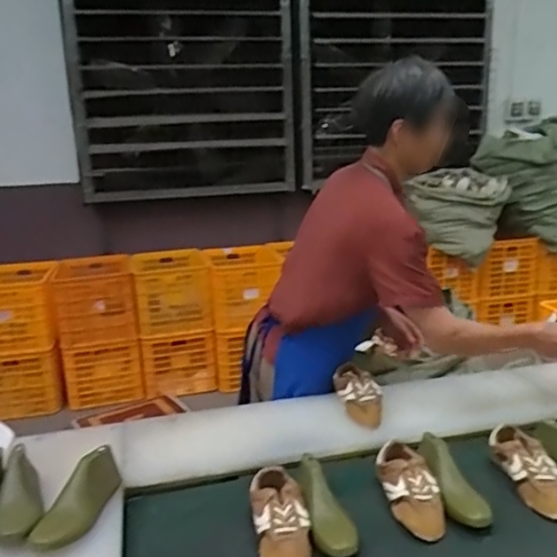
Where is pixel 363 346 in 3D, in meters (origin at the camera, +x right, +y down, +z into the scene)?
(0.282, 0.226, 1.926)

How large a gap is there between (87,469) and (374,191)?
2.716 ft

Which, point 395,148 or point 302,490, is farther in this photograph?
point 395,148

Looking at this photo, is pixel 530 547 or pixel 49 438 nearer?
pixel 530 547

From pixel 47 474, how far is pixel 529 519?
3.034ft

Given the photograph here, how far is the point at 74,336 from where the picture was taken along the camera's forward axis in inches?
110.03

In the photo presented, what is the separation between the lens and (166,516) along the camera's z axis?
1045 millimetres

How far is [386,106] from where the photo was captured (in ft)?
4.250

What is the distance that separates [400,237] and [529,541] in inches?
24.66

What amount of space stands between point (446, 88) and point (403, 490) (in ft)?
2.810

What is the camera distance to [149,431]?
1294mm

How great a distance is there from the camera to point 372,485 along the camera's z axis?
3.731 feet

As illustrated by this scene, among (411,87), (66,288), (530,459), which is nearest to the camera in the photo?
(530,459)

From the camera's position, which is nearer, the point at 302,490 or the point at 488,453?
the point at 302,490

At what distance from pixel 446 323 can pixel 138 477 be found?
0.715 m

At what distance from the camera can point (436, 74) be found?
125.6cm

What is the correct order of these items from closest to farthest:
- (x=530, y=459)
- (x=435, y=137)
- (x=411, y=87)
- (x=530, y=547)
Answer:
(x=530, y=547) < (x=530, y=459) < (x=411, y=87) < (x=435, y=137)

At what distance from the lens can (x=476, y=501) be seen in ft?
3.321

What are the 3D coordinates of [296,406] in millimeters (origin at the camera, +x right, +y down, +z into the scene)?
(43, 300, 1356)

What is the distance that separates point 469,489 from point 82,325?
2.219 meters

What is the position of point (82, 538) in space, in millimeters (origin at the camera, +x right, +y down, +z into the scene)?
(-320, 425, 943)

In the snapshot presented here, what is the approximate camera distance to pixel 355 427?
1.280 meters

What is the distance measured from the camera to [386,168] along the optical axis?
4.354 ft
